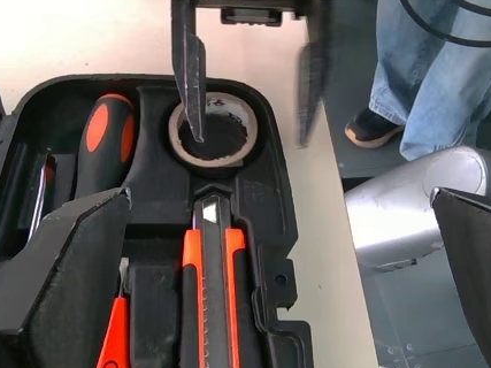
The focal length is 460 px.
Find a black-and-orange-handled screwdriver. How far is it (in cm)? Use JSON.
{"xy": [109, 136], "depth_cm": 23.3}
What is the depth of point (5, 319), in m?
0.059
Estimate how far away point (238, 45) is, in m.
0.322
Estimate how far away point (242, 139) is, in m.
0.248
